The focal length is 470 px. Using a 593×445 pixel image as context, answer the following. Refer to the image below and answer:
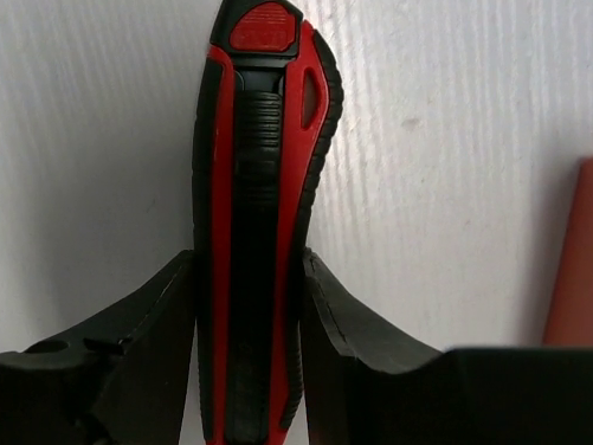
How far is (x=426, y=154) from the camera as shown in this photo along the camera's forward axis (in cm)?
15.0

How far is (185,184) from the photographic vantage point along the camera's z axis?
0.142 m

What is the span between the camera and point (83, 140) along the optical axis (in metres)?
0.134

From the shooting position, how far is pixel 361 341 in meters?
0.080

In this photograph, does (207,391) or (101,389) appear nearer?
(101,389)

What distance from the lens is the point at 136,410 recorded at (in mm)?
77

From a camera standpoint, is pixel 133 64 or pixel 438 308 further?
pixel 438 308

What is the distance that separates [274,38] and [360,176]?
0.170 feet

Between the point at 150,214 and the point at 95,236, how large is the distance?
0.019 m

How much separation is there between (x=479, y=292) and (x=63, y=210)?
0.141m

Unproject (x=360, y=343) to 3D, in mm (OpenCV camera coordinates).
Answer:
(11, 20, 79)

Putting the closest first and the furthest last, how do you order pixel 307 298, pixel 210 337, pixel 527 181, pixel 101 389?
pixel 101 389, pixel 307 298, pixel 210 337, pixel 527 181

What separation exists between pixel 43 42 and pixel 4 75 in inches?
0.59

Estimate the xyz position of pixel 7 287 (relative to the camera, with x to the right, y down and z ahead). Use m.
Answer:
(-0.092, 0.021, 0.143)

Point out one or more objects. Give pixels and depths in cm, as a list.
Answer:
- knife (251, 275): 12.9 cm

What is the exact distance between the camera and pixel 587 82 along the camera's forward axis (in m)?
0.150

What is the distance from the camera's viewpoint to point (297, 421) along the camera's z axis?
17.0 centimetres

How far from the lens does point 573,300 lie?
0.158 metres
